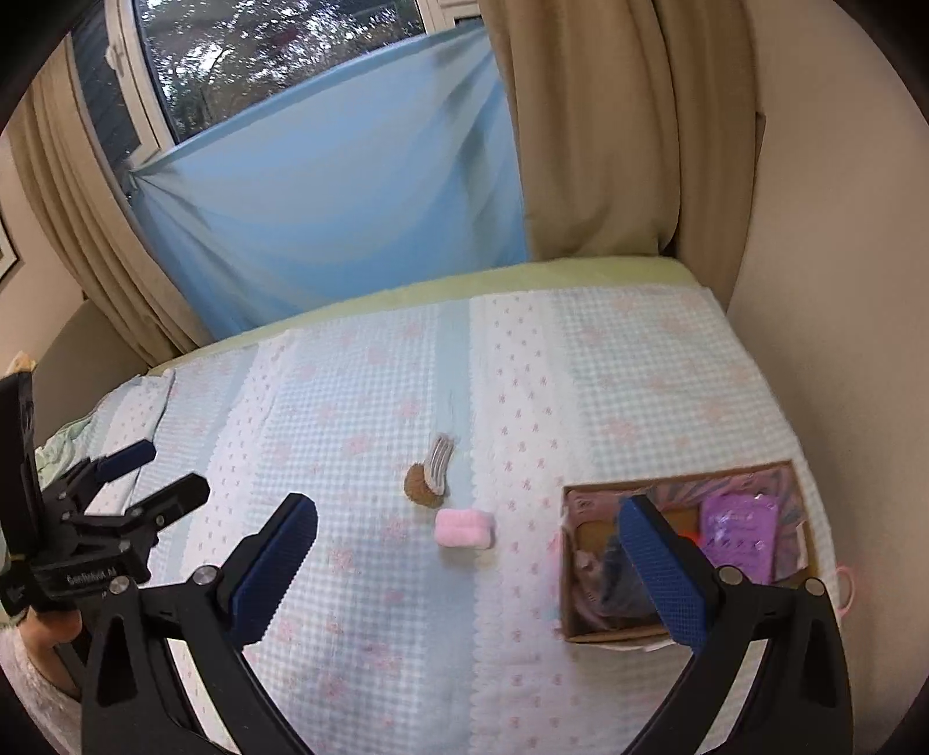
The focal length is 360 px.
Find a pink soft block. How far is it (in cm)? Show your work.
Location: (465, 527)
Opposite edges: (434, 526), (495, 530)
Apparent span = √((495 - 434)² + (530 - 526)²) = 61 px
Real span ≈ 7.9 cm
Depth = focal length × real span / apparent span = 360 × 7.9 / 61 = 46.6 cm
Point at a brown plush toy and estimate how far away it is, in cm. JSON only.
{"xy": [422, 491], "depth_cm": 48.9}
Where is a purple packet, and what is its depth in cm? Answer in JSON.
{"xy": [741, 538], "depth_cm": 31.2}
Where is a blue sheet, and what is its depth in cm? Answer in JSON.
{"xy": [326, 204], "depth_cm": 83.0}
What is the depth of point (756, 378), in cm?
49.4
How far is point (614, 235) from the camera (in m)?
0.73
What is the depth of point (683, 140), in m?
0.49
